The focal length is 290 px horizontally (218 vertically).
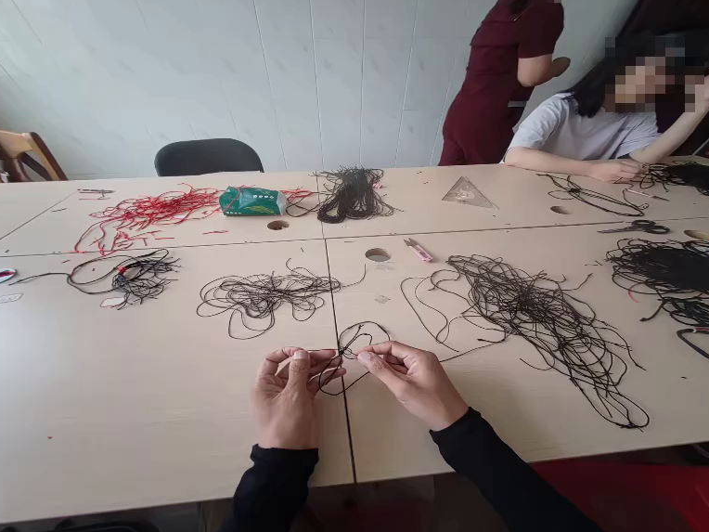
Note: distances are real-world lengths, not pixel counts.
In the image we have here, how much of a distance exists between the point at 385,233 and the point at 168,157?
47.77 inches

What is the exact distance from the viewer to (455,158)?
163.1 cm

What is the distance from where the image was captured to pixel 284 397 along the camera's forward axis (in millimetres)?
281

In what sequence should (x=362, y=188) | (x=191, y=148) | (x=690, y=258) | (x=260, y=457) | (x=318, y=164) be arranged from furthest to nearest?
1. (x=318, y=164)
2. (x=191, y=148)
3. (x=362, y=188)
4. (x=690, y=258)
5. (x=260, y=457)

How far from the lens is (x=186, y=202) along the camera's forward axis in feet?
2.58

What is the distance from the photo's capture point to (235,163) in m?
1.33

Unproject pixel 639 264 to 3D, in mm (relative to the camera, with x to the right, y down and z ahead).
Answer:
(527, -3, 555)

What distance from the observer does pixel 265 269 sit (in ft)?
1.78

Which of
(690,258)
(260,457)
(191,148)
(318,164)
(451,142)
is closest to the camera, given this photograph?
(260,457)

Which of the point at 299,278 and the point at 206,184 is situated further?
the point at 206,184

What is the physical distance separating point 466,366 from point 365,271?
0.837 feet

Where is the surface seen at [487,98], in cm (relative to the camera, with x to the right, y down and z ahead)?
(54.4, -91.5, 122.2)

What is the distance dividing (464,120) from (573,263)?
3.967 feet

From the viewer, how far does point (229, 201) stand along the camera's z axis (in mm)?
684

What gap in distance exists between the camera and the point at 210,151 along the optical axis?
1.29m

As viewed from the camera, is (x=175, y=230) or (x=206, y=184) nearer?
(x=175, y=230)

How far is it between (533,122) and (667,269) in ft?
2.58

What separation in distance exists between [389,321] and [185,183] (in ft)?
2.80

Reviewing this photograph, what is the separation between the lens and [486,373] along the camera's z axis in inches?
14.46

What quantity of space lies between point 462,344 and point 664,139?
1235mm

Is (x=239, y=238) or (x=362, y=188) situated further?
(x=362, y=188)

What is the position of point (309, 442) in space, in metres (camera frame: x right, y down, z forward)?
(-0.042, 0.216, 0.270)

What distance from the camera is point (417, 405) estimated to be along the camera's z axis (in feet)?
0.93
